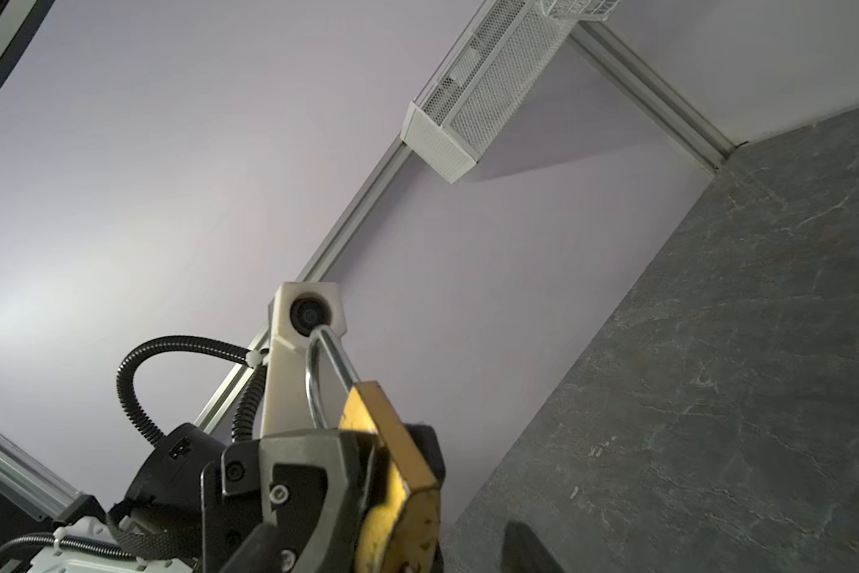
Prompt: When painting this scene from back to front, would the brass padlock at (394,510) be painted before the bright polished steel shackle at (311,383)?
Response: No.

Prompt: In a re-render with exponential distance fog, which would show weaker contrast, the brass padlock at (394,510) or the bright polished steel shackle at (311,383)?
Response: The bright polished steel shackle.

